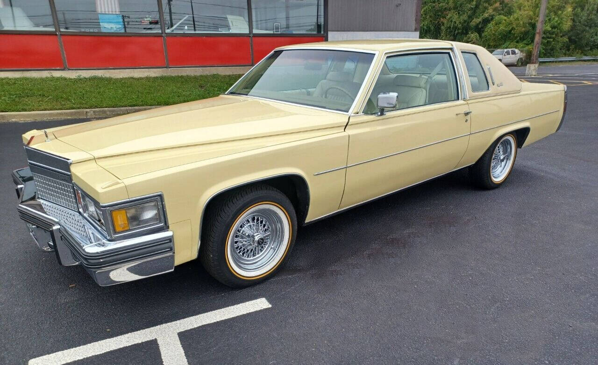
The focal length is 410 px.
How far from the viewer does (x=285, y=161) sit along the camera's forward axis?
2846mm

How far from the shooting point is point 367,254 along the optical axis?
3508 mm

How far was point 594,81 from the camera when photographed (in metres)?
17.7

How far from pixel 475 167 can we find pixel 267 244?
9.40 feet

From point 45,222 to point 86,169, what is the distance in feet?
1.91

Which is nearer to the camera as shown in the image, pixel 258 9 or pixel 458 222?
pixel 458 222

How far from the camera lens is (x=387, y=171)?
3.56m

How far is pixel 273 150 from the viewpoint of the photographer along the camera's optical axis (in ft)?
9.14

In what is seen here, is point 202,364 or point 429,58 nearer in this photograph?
point 202,364

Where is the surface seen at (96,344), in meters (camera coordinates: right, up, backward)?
(-1.20, -0.96, -2.46)

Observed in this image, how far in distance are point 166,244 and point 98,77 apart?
11.1m

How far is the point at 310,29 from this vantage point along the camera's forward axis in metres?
14.6

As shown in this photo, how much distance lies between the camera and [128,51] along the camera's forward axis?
40.3 ft

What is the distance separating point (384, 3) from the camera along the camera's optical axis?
15453 mm

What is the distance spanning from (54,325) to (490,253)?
10.9 feet

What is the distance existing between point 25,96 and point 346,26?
10400 mm

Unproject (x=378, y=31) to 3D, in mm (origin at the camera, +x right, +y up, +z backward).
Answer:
(3006, 5746, -15742)

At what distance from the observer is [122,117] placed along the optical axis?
3.40 metres

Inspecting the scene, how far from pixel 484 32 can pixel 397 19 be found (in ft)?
126

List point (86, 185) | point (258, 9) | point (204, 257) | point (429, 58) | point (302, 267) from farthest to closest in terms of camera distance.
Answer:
1. point (258, 9)
2. point (429, 58)
3. point (302, 267)
4. point (204, 257)
5. point (86, 185)

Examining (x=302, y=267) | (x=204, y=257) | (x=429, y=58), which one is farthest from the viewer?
(x=429, y=58)

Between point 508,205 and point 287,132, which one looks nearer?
point 287,132

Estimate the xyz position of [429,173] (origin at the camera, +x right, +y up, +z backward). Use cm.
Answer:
(127, 9, -404)
